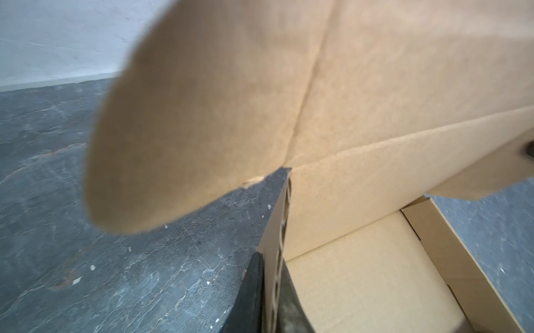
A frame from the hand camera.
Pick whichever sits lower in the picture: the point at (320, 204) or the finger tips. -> The finger tips
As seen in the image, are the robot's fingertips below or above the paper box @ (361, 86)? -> Below
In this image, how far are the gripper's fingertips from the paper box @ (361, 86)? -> About 8.6 cm
